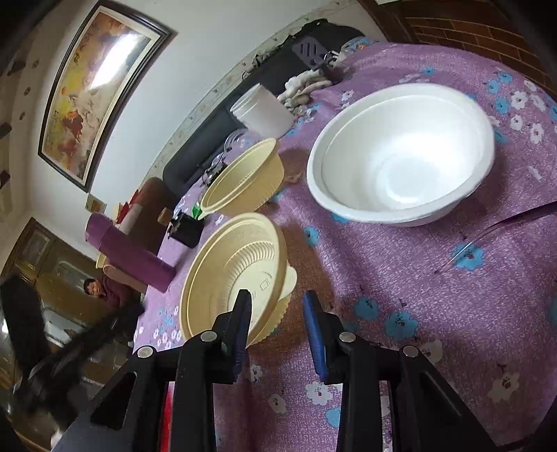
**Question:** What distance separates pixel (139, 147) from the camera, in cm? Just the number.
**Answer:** 152.2

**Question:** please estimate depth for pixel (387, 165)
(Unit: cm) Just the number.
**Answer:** 17.6

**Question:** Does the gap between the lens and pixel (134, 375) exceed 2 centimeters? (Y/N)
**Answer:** Y.

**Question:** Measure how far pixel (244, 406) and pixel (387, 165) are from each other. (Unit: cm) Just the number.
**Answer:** 26.6

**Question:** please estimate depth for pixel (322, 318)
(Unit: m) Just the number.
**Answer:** 0.086

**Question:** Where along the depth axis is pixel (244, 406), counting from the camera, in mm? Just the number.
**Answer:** 153

